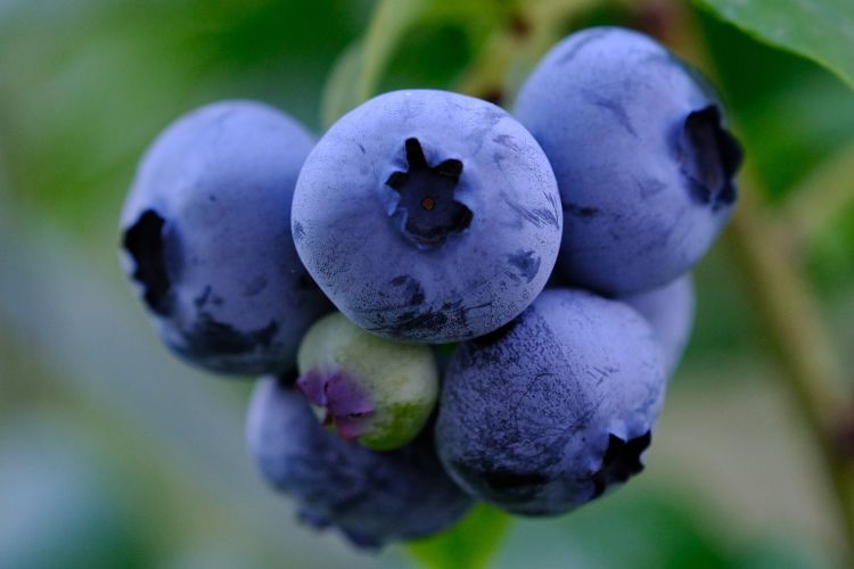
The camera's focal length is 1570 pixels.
The ripe blue blueberry at (x=222, y=238) lies at roughly 9.5 cm from the camera.
A ruler laid along the ripe blue blueberry at (x=222, y=238) would read about 1.6 cm.
From where the picture was taken, the blueberry calyx crown at (x=428, y=198) is about 8.3 cm away.
